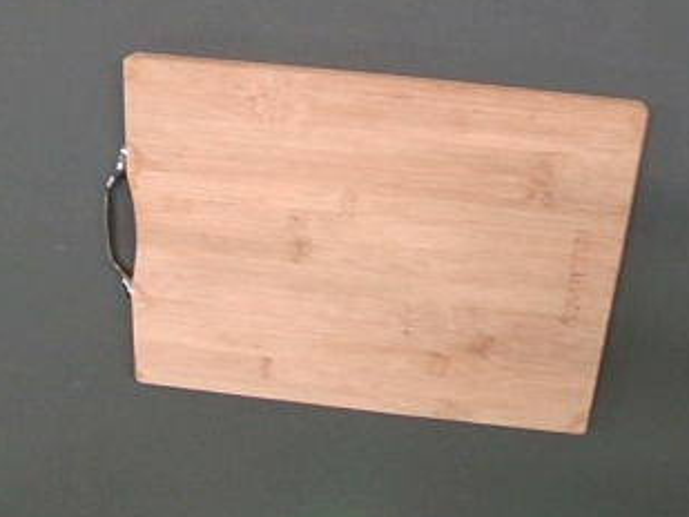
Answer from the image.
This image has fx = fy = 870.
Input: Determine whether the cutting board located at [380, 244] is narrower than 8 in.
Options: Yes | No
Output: No
